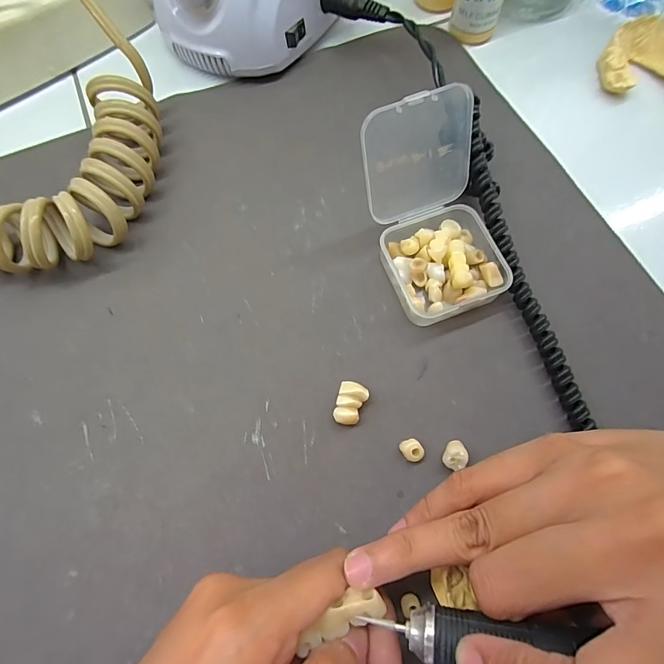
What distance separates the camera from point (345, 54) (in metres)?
0.273

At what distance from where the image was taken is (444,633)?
0.116m

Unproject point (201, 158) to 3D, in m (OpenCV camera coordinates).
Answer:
(-0.081, -0.108, 0.237)

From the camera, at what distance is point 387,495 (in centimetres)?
17.5

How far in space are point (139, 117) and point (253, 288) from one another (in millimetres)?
120

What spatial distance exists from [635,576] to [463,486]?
0.176 ft

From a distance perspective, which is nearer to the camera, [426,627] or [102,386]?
[426,627]

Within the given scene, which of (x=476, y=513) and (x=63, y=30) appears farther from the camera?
(x=63, y=30)

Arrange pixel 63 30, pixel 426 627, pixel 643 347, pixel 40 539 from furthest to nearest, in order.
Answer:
pixel 63 30, pixel 643 347, pixel 40 539, pixel 426 627

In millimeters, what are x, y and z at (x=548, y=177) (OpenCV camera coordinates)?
(132, -94, 231)

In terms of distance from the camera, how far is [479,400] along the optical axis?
188 mm

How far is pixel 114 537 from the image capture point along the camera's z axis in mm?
171

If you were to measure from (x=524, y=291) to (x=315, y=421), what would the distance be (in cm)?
12.5

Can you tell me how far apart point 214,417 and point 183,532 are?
51 millimetres

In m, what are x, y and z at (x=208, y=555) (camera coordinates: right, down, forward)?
(-0.055, 0.099, 0.168)

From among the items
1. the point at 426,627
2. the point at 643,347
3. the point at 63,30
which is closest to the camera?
the point at 426,627

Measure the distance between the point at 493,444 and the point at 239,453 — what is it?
0.396 ft

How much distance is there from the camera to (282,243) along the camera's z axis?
21.9 centimetres

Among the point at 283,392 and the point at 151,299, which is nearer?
the point at 283,392

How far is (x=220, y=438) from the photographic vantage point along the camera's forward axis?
0.184 m

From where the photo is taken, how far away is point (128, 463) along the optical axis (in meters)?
0.181

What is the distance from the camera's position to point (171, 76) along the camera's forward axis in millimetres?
268

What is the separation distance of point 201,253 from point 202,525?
0.139 m
